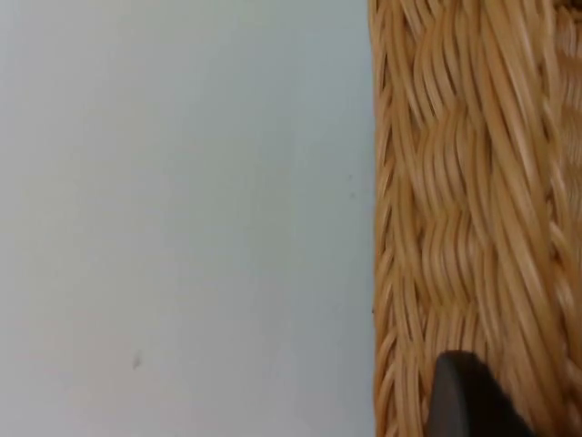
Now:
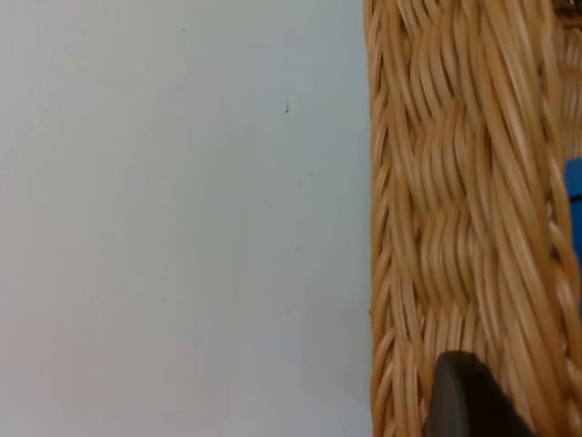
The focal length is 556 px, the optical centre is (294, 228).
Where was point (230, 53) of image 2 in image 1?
[45, 270]
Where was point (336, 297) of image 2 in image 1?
out of view
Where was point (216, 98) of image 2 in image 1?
[16, 344]
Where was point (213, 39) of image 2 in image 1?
[17, 256]
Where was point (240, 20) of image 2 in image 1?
[66, 218]
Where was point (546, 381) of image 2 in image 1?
on the gripper
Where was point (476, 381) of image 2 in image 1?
on the gripper
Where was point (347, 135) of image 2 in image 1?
[228, 347]
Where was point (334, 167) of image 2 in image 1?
[204, 399]
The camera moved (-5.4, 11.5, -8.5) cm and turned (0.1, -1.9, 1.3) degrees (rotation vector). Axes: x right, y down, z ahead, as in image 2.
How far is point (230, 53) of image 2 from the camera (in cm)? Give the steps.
Match in image 1: (45, 270)
Lens distortion: small
Corrected for the turn = (45, 270) rotated by (-0.1, 1.9, -1.3) degrees = (68, 276)
Parallax in y = 276 - 53 = 223 px
Pixels from centre = 276 - 228 = 48 px
Depth = (focal length * move down - pixels from centre * move ahead) / parallax = (556 * 11.5 - 48 * (-8.5)) / 223 = (6394 - (-408)) / 223 = 6802 / 223 = 30.5 cm
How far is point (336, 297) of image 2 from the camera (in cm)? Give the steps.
Match in image 1: out of view, so can't triangulate
Depth by eye: about 32.3 cm
